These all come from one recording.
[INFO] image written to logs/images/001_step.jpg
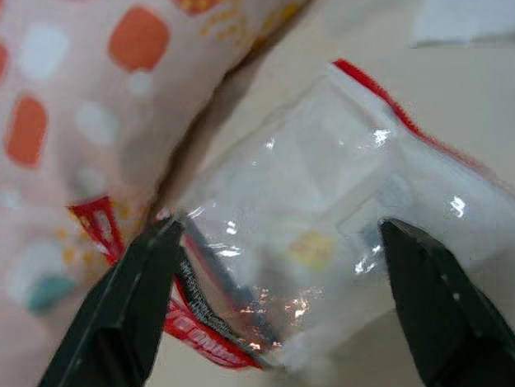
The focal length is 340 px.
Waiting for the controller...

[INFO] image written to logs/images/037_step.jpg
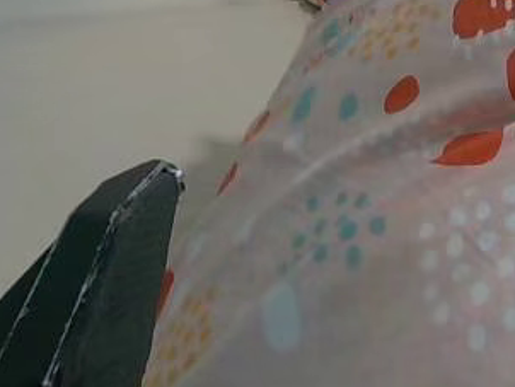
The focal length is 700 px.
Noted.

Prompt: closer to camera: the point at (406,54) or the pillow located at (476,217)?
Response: The pillow located at (476,217), I think.

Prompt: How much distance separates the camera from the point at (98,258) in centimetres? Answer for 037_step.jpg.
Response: Maybe 8.3 cm.

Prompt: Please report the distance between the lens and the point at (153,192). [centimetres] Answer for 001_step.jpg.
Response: 25.3 cm, roughly.

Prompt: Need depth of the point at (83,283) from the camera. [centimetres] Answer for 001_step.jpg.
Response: 23.6 cm or so.

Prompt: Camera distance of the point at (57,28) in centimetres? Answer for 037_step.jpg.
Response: Depth: 88.7 cm.

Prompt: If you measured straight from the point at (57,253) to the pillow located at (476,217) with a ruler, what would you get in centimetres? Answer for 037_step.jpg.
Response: About 15.8 cm.

